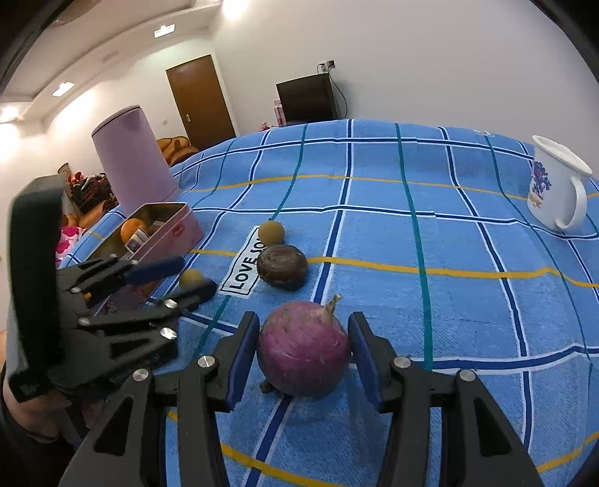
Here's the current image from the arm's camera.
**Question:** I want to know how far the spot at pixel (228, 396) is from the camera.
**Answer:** about 6.2 centimetres

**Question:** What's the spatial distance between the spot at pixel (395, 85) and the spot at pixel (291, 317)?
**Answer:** about 157.2 centimetres

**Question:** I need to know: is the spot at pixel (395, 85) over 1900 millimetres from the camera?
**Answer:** no

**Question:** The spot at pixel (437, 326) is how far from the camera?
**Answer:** about 12.8 centimetres

